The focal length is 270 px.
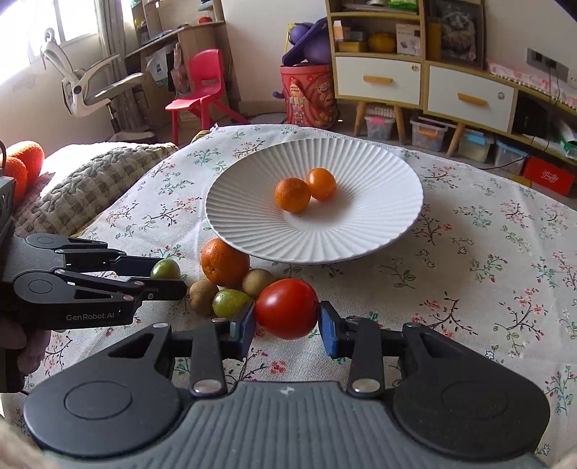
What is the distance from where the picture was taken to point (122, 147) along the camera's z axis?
0.427m

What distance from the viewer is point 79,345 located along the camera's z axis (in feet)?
0.609

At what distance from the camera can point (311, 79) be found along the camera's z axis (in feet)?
3.416

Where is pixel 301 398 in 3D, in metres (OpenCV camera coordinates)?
(0.003, 0.033, 0.051)

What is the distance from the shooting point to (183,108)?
113.8cm

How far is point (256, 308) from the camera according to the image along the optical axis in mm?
136

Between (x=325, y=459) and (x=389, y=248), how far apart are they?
0.219 m

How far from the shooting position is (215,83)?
49.44 inches

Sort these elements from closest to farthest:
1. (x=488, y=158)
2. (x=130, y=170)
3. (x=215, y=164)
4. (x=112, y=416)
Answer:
(x=112, y=416) < (x=215, y=164) < (x=130, y=170) < (x=488, y=158)

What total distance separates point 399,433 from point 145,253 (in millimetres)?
289

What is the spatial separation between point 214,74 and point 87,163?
1144 mm

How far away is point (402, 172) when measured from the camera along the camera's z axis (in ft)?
0.821

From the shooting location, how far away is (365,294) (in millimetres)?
200

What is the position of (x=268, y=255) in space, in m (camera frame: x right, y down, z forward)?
(-0.012, 0.007, 0.187)

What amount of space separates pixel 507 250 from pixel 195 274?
1.042 ft

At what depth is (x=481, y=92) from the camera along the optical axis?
683mm

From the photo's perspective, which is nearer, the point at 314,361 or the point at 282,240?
the point at 314,361

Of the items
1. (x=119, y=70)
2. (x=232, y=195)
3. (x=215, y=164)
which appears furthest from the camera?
(x=119, y=70)

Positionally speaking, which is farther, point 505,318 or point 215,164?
point 215,164

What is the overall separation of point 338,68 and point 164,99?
55.14 inches

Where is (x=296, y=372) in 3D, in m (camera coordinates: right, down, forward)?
(0.007, 0.085, 0.166)

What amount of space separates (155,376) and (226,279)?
0.152 m
